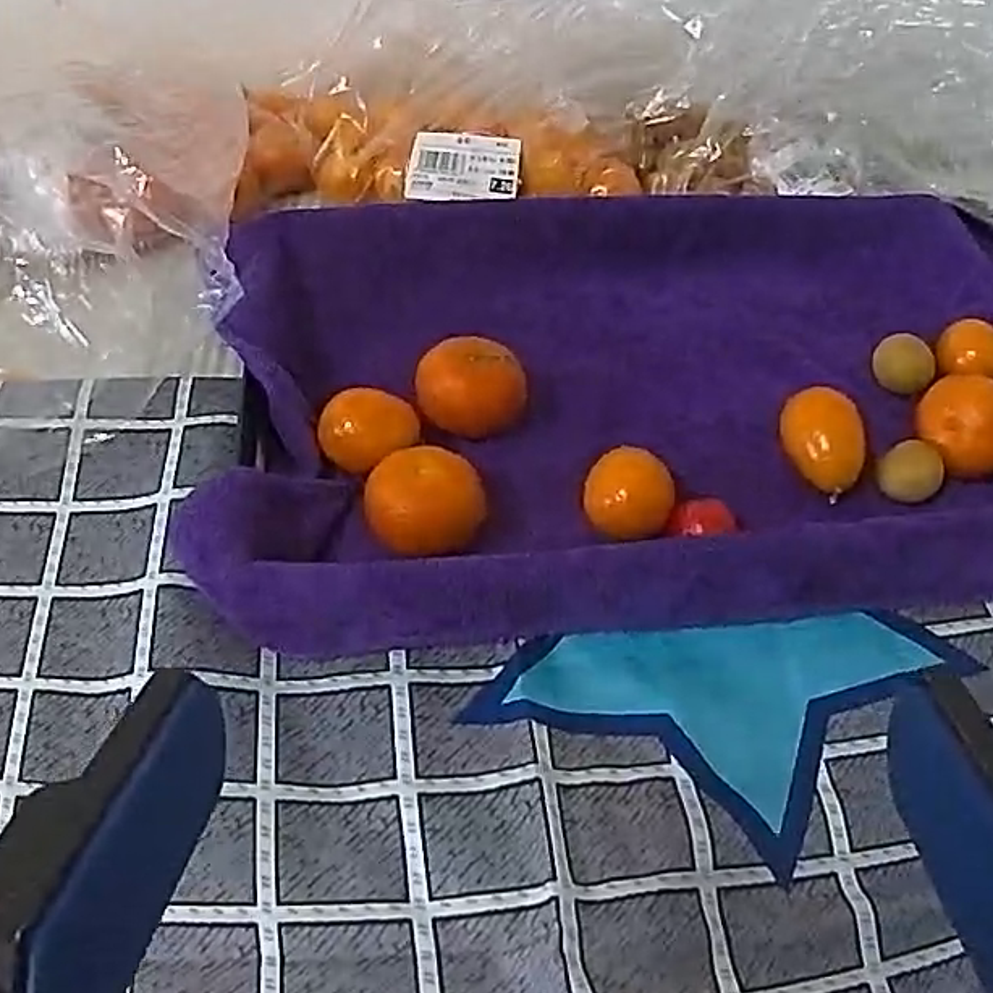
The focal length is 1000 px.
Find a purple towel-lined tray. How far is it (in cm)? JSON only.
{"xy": [705, 269], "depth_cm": 46.2}
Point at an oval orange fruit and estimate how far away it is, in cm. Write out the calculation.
Location: (822, 434)
Edges: (797, 393), (855, 484)
Size in pixels = sqrt((855 - 797)^2 + (484 - 393)^2) = 108 px
Physical size: about 4.0 cm
Depth = focal length * physical size / size in pixels = 1000 * 4.0 / 108 = 37.0 cm
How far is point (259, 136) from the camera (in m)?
0.502
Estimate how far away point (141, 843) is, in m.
0.085
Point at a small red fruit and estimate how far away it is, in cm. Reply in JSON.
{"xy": [705, 519], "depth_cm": 32.9}
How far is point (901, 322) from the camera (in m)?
0.447
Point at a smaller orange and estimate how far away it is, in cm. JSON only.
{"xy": [626, 489], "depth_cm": 33.2}
